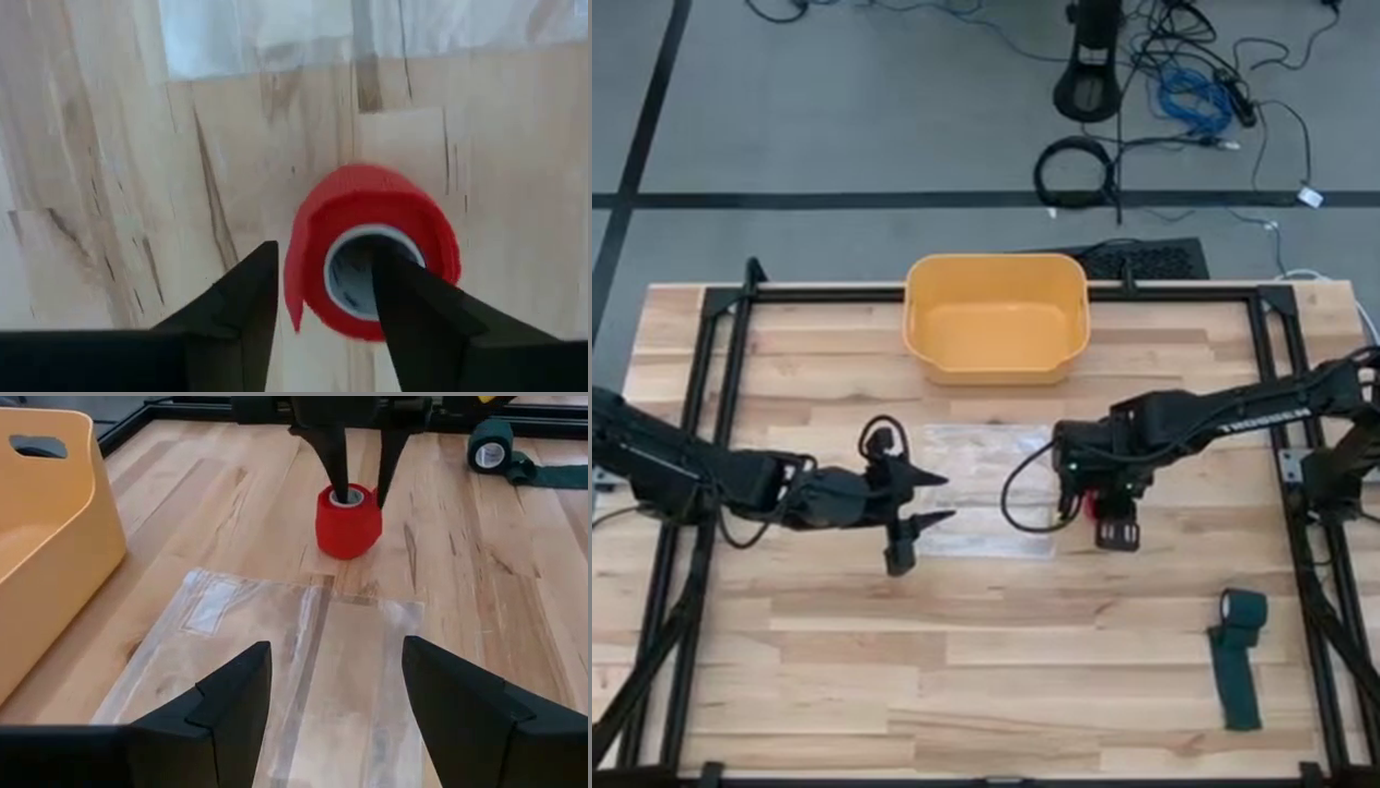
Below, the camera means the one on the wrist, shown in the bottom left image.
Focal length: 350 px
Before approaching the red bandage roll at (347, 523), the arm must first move 3 cm right and 1 cm up.
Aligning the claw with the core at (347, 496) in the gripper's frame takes 3 cm right and 3 cm up.
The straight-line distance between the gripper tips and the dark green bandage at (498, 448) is 42 cm.
